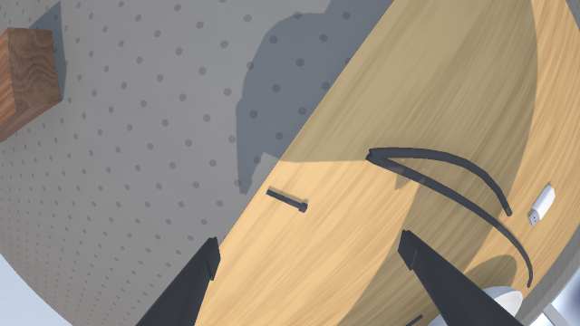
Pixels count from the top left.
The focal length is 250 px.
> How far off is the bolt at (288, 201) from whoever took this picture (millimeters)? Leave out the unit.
119
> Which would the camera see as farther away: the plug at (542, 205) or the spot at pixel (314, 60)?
plug at (542, 205)
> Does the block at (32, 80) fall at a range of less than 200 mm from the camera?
Yes.
